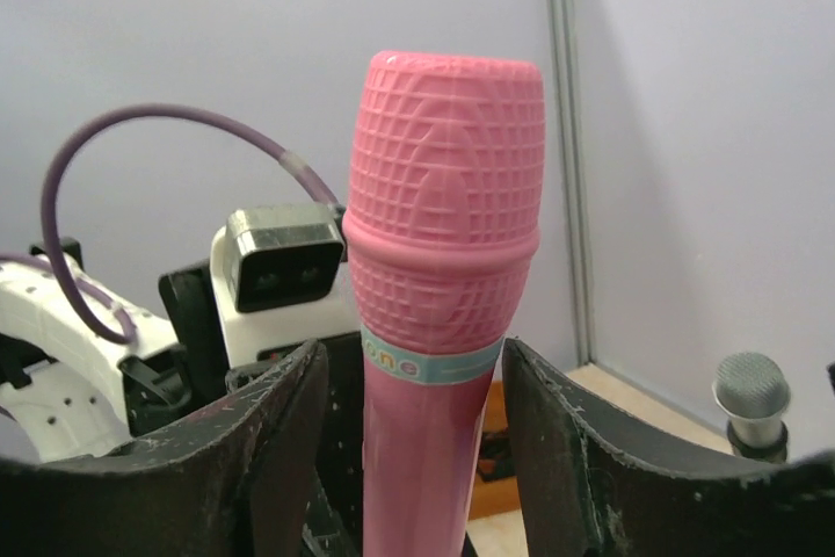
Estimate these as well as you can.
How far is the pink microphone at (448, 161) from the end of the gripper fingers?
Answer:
0.070 meters.
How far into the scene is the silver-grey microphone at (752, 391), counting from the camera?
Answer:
0.347 meters.
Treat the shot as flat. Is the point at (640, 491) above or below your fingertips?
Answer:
Below.
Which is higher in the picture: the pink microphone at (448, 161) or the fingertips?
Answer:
The pink microphone at (448, 161).
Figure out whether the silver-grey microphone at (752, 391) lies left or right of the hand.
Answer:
Right.
